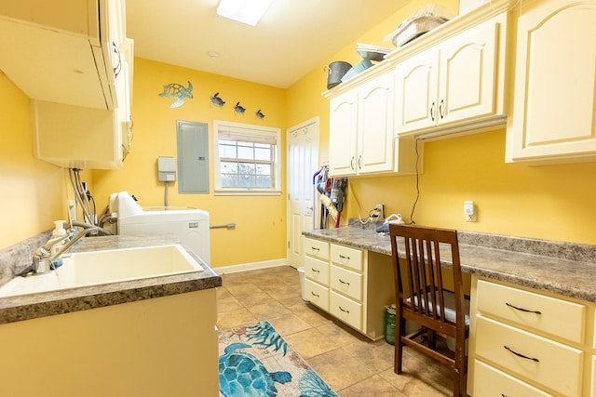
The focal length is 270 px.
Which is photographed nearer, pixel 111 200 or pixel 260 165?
pixel 111 200

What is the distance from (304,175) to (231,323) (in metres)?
2.12

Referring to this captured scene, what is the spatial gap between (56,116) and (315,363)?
6.73 ft

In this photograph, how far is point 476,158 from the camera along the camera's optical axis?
6.14 ft

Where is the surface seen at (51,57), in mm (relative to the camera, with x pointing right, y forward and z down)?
(-782, 841, -449)

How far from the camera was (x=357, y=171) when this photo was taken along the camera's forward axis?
2.44m

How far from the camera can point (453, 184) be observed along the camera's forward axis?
201 centimetres

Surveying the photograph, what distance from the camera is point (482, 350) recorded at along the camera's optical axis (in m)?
1.33

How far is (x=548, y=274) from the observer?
119 centimetres

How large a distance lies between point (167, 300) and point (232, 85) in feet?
11.6

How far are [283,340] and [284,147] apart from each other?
2869 millimetres

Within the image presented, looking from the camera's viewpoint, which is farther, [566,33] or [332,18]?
[332,18]

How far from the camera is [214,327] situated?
0.95 metres

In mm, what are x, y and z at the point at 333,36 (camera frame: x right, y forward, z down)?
(383, 2830, -1730)

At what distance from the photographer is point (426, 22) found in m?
1.77

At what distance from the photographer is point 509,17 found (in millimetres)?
1413

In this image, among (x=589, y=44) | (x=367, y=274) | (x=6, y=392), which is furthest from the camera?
(x=367, y=274)

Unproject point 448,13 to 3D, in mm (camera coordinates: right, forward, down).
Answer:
(1027, 1811, -1266)

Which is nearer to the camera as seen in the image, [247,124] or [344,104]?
[344,104]

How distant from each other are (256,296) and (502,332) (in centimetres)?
230

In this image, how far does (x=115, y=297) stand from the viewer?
792 millimetres

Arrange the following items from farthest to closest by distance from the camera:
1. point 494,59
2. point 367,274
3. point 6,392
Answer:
point 367,274 > point 494,59 > point 6,392

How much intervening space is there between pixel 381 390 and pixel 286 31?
123 inches
